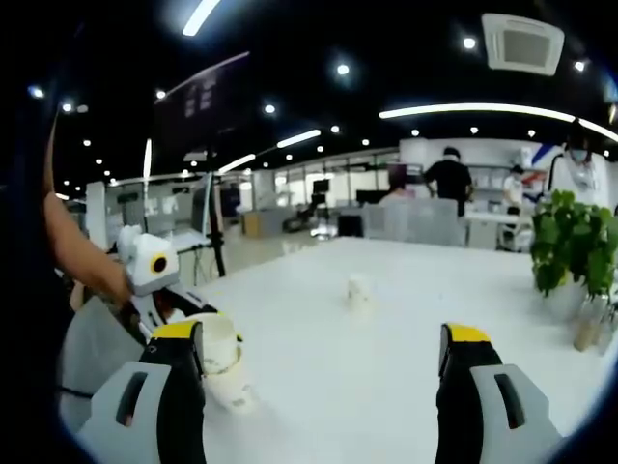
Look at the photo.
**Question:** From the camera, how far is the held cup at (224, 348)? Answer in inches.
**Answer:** 6.7 inches

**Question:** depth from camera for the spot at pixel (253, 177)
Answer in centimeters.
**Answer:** 562.9 centimeters

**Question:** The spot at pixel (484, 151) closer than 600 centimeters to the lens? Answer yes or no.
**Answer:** yes

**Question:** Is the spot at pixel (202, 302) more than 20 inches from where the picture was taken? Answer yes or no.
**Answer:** no

